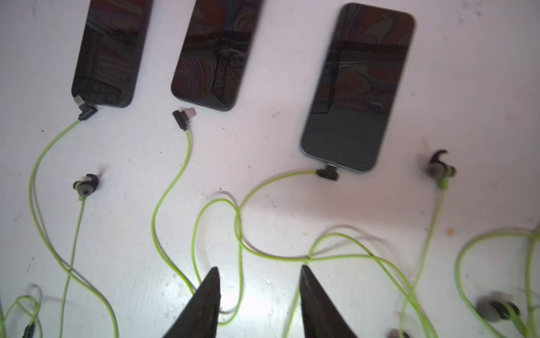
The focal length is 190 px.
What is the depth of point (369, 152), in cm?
17.5
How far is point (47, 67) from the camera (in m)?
0.23
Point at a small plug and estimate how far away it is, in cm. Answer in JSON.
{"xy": [182, 116], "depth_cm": 19.7}
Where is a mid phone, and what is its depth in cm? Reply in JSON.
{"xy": [117, 19], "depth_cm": 21.4}
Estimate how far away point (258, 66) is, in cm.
20.0
